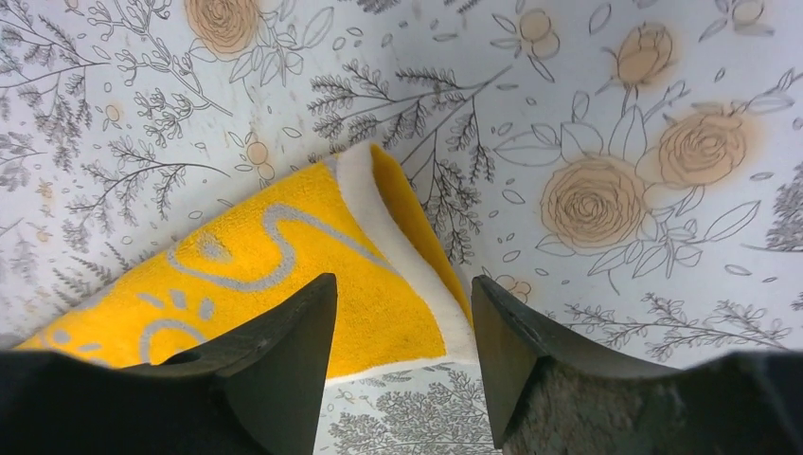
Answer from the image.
- Say whether the yellow towel at pixel (341, 225) is less than 100 mm from the pincer tips.
- yes
